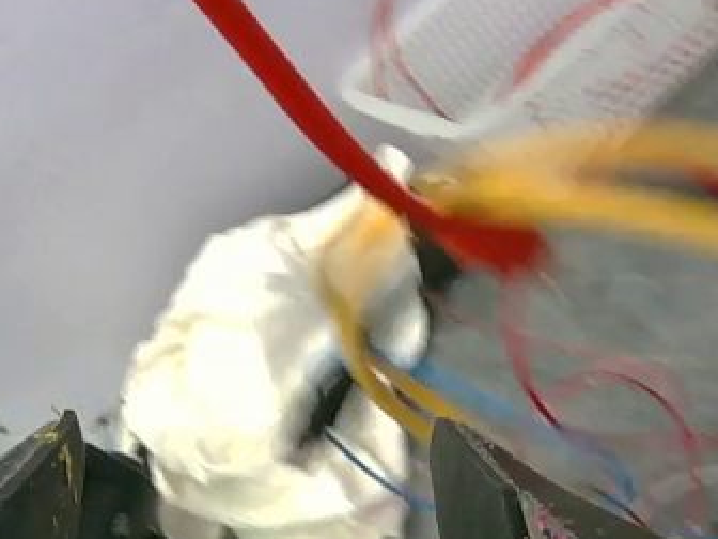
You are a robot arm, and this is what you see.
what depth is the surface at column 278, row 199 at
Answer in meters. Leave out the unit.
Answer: 0.797
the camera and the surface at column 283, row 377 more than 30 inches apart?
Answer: Nope
